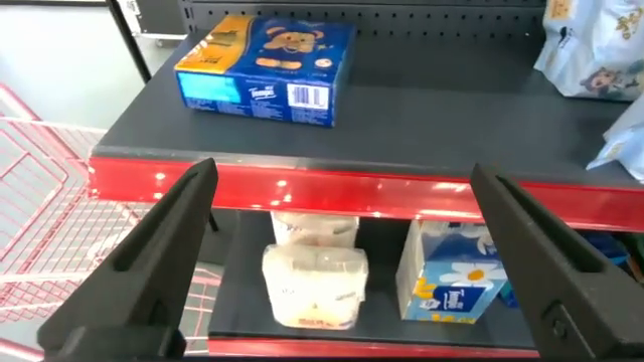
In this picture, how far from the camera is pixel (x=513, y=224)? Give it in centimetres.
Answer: 10.0
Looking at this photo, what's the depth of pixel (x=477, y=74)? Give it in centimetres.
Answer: 42.5
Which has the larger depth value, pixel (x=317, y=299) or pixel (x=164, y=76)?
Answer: pixel (x=317, y=299)
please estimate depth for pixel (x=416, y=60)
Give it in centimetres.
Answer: 45.2
